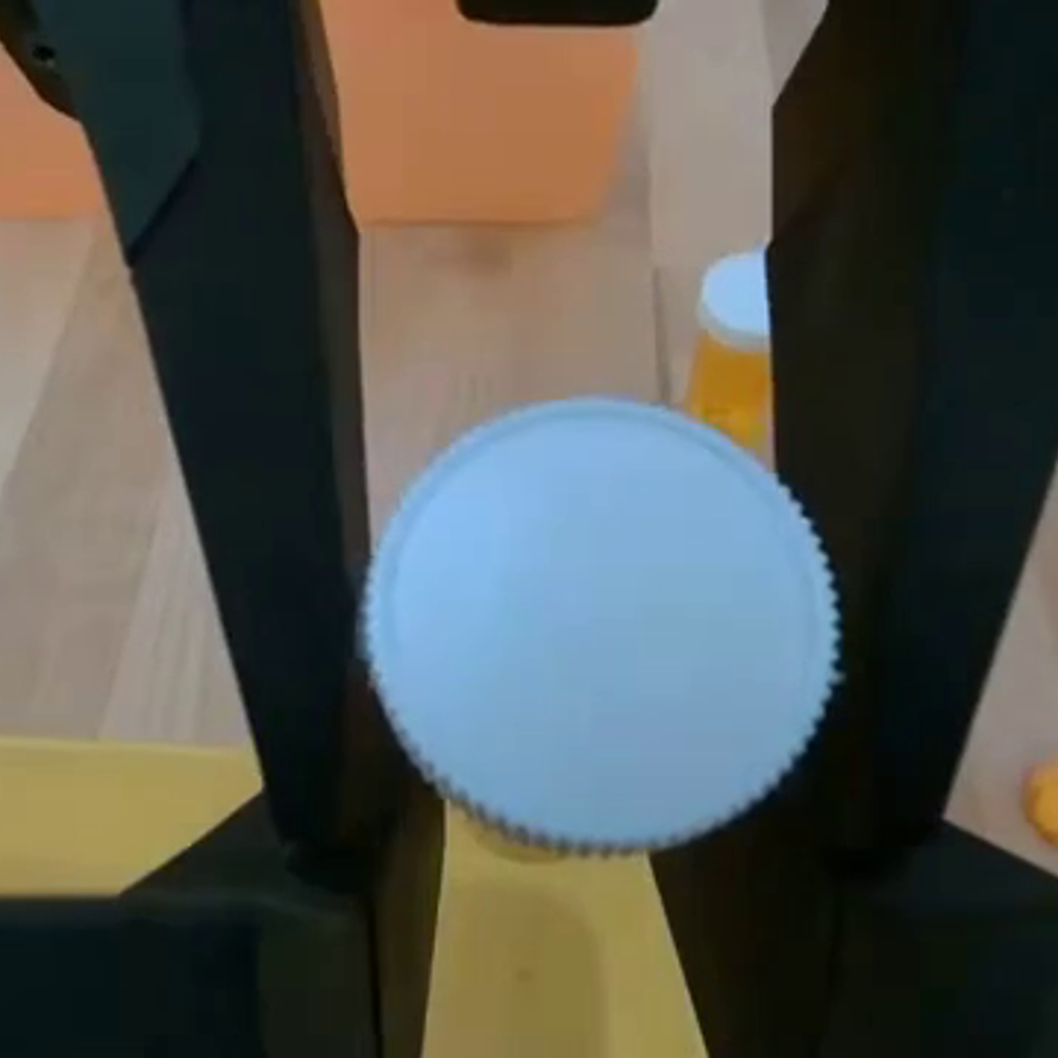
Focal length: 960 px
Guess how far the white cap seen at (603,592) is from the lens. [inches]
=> about 2.0 inches
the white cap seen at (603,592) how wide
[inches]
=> about 1.0 inches
